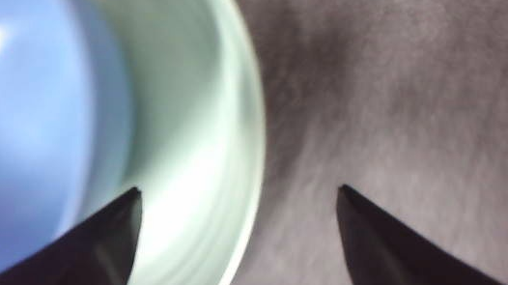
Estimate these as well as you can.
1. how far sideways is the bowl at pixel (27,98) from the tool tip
left 97 mm
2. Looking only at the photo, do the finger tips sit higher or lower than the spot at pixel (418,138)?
lower
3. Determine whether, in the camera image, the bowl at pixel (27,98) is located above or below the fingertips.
above
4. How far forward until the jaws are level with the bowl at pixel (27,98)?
83 mm
